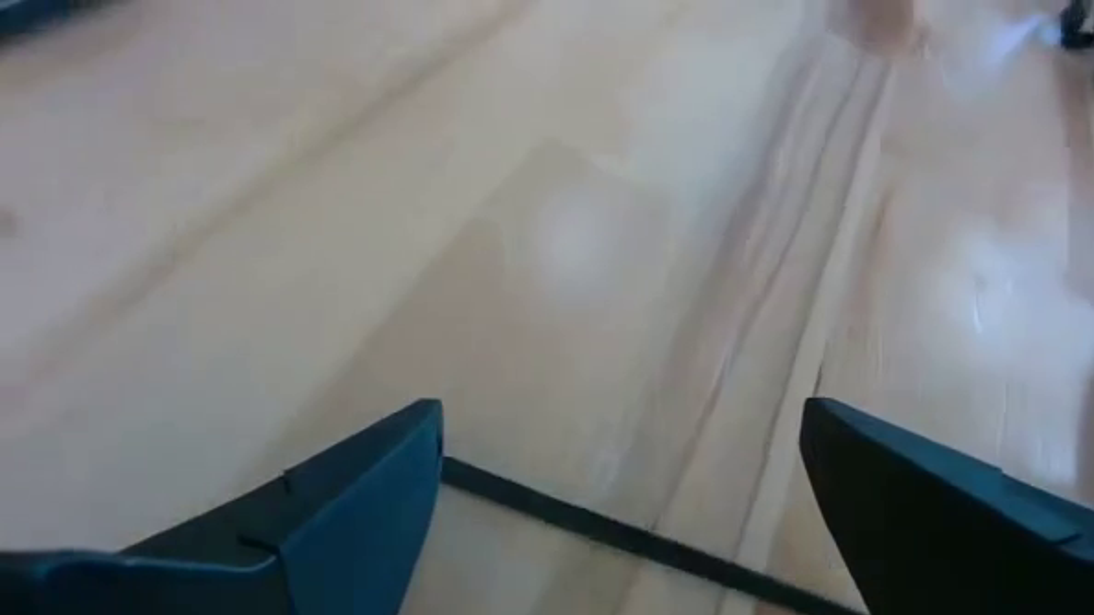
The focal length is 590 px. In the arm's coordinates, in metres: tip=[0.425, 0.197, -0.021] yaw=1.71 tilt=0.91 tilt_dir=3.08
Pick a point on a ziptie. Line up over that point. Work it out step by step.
Ziptie: pixel (643, 540)
Where the gripper would land: (625, 457)
Error right in the picture ≈ 0.003 m
Error up in the picture ≈ -0.017 m
Picture right, in the arm's axes = (cos(yaw), sin(yaw)) = (cos(1.71), sin(1.71)) = (-0.139, 0.990)
Picture up, in the arm's axes = (-sin(yaw), cos(yaw)) = (-0.990, -0.139)
Move = error right * picture right + error up * picture up = 0.003 * (-0.139, 0.990) + (-0.017) * (-0.990, -0.139) = (0.016, 0.005) m
Target = tip + move = (0.425, 0.197) + (0.016, 0.005) = (0.441, 0.202) m
Distance to move = sqrt(0.016^2 + 0.005^2) = 0.017 m
Lined up already (within 0.02 m)? 0.017 < 0.02, so yes
